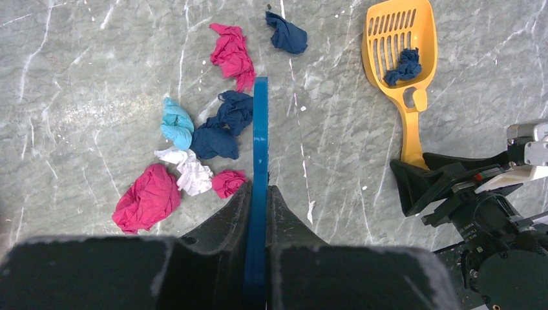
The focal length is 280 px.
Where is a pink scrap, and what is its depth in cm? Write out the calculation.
Position in the image: (229, 57)
Edge pixels: (221, 25), (239, 91)
Span in the image = sqrt((239 - 221)**2 + (91 - 25)**2) = 68 px
Actual span ~ 7.3 cm
Distance from the camera = focal length * actual span / span in the image = 280 * 7.3 / 68 = 30.1 cm
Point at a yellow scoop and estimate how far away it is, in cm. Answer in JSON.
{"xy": [400, 26], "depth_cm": 35.8}
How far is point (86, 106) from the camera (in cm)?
28.0
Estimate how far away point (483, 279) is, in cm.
23.6
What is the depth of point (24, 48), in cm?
25.9
